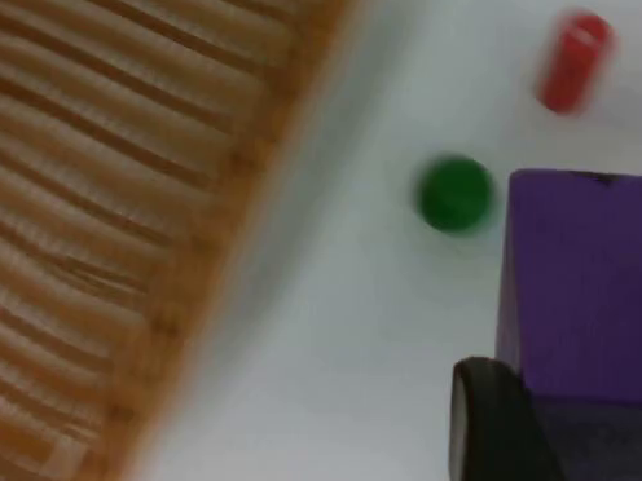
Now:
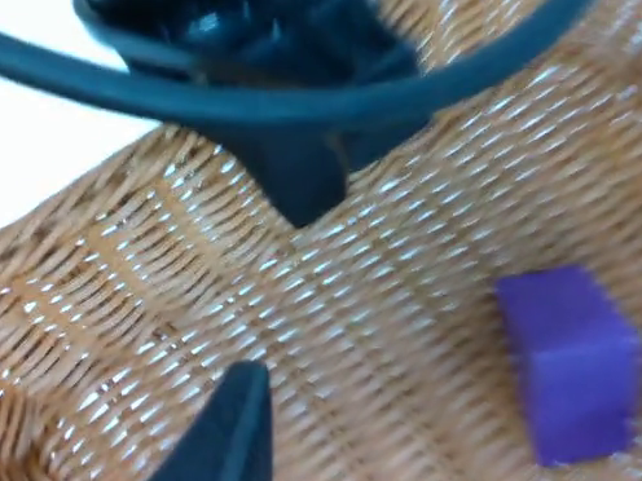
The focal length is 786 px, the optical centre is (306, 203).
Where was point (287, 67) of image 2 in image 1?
out of view
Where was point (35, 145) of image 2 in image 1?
out of view
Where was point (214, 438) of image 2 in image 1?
on the gripper
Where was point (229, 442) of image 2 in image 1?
on the gripper
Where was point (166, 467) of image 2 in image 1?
on the gripper
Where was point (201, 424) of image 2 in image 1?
on the gripper
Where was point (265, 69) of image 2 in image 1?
out of view
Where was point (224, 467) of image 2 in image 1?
on the gripper
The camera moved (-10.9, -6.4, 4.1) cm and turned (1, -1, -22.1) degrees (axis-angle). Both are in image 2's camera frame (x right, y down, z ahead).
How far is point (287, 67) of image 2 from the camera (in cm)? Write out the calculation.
Match in image 1: out of view, so can't triangulate
Depth: about 16.3 cm
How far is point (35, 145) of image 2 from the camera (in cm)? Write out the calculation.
Match in image 1: out of view, so can't triangulate
Depth: about 44.9 cm
